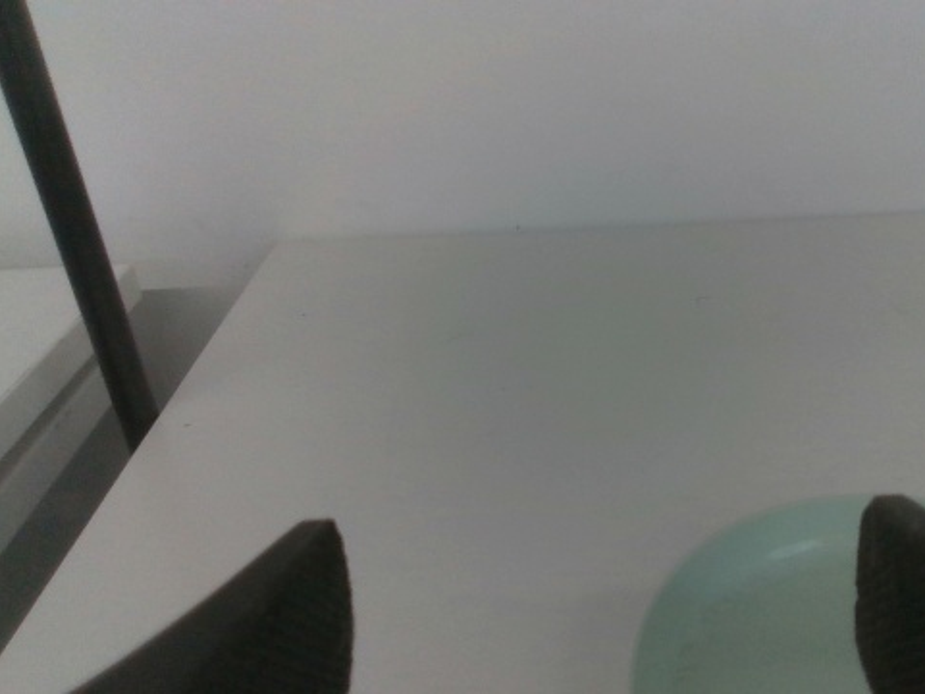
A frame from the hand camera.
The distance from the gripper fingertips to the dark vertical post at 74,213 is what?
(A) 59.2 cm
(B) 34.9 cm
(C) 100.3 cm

B

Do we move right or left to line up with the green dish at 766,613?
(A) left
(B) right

B

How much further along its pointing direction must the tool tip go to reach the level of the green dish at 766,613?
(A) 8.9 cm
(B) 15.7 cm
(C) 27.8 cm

B

